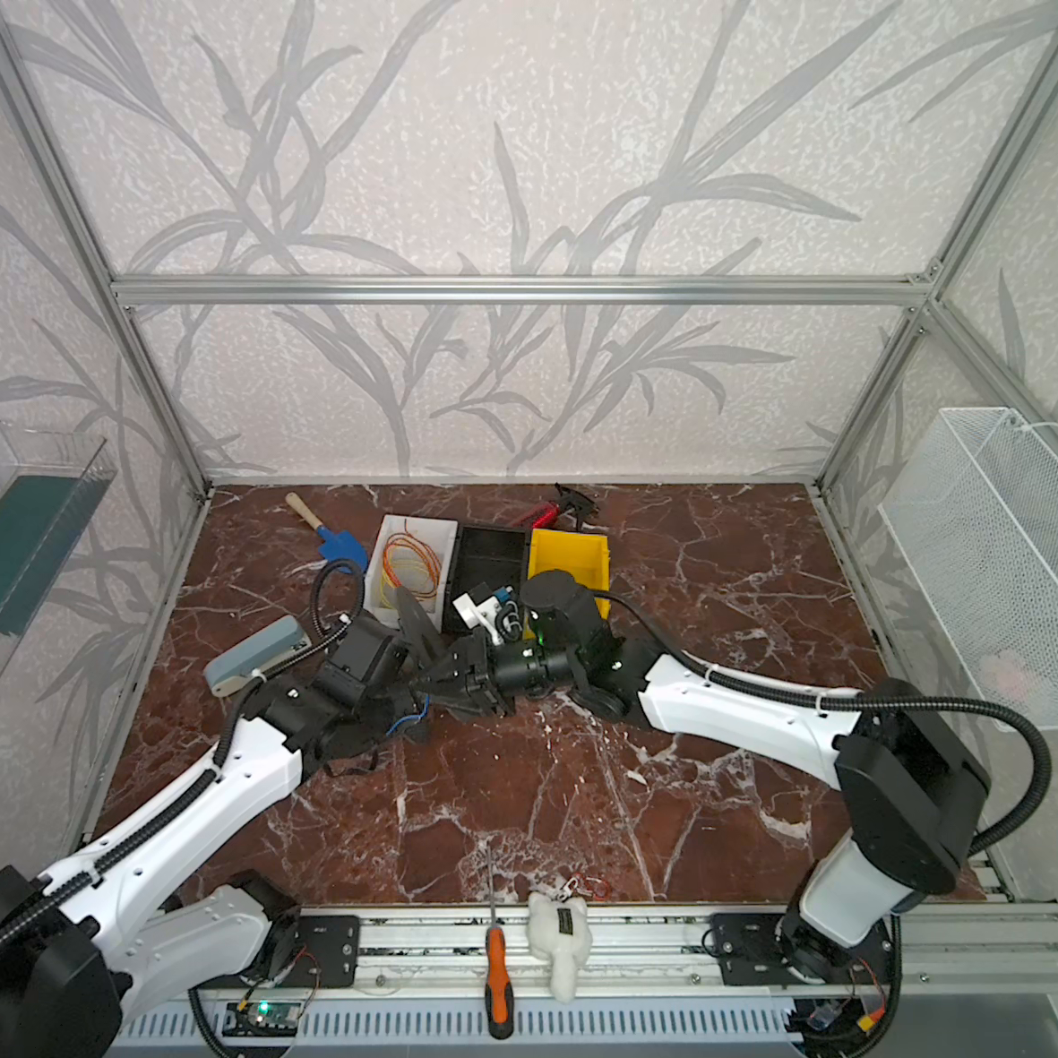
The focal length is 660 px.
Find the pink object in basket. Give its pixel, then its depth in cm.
(1005, 671), 74.5 cm
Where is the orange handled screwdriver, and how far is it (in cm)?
(499, 1001), 69.9 cm
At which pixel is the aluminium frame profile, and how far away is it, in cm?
(847, 292), 96.2 cm
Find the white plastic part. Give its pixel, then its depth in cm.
(558, 930), 73.5 cm
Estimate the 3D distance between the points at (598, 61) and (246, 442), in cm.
81.6
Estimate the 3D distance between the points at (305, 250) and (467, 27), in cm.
34.9
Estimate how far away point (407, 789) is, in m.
0.879
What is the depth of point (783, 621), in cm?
105.2
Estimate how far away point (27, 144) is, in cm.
79.4
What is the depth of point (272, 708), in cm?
55.9
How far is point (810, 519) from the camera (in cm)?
119.5
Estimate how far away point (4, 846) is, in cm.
78.2
